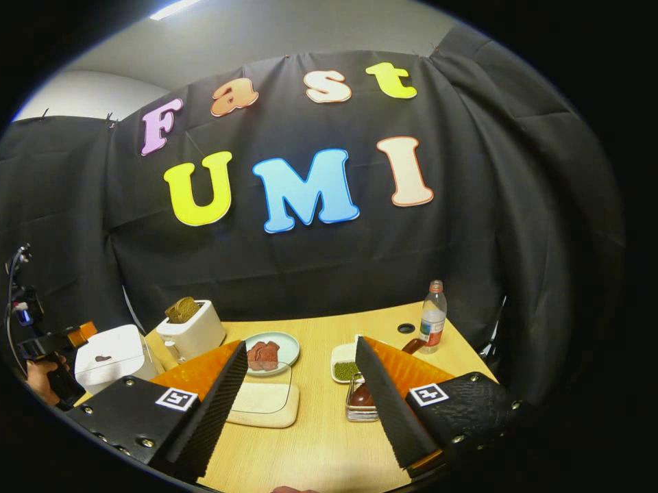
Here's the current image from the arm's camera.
Work out how far pixel <165, 391> is from the camera's viewpoint. Roughly is fine. Say it as you would aloud. -> Five centimetres
Distance of pixel <159, 287> from the lens? Roughly is fine. Say it as you would aloud. -> Seventy-eight centimetres
How far are pixel <243, 255> and pixel <343, 377> from each other? Roughly is fine. Say it as you would aloud. -> Sixty-one centimetres
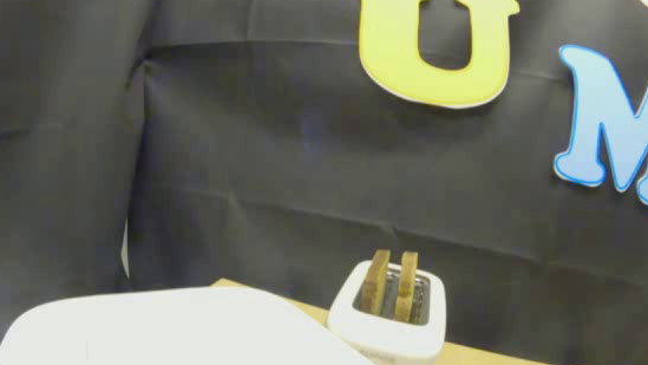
Work out how far the toaster near <388, 319> is from the camera's viewpoint. Roughly is fine. Say it as you would aloud. -> Forty-three centimetres
Distance of pixel <63, 163> from the lens? Roughly is fine. Say it as you would aloud. -> Sixty-seven centimetres
How far are pixel <63, 163> and the toaster near <388, 319> from each other? Roughly is fine. Say it as you would aloud. -> Seventy-three centimetres
